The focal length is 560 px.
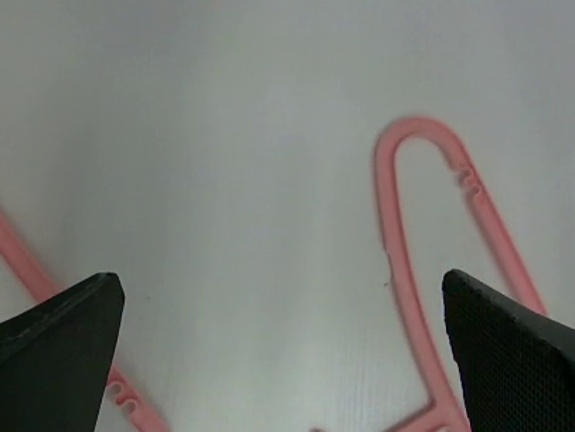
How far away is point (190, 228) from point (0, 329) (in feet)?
0.922

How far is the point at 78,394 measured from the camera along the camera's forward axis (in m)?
0.119

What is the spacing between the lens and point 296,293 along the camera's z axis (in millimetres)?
394

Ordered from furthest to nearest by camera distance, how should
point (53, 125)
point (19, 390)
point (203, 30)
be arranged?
point (203, 30), point (53, 125), point (19, 390)

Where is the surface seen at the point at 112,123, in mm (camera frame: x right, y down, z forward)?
(-122, -64, 381)

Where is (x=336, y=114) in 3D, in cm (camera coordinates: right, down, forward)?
(3.7, -7.8, 42.5)

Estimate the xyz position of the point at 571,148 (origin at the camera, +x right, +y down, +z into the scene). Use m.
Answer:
(0.243, -0.058, 0.477)

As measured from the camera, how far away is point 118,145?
379 millimetres

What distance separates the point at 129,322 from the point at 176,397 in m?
0.058

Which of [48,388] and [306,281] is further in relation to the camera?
[306,281]

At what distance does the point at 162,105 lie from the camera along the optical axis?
1.284 feet

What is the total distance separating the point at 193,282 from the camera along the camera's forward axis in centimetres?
37.7

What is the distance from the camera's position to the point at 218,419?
367 mm

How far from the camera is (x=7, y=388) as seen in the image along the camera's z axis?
89mm

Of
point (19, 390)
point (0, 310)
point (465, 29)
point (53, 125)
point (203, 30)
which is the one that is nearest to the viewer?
point (19, 390)

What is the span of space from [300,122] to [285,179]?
1.81 inches

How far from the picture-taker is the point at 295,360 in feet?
1.268

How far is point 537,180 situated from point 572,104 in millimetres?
83

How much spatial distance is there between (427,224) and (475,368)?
31.2 centimetres

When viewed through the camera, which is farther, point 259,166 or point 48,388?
point 259,166

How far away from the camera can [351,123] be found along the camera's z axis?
427 millimetres

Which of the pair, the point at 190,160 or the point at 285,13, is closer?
the point at 190,160

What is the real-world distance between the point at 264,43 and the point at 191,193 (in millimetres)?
130
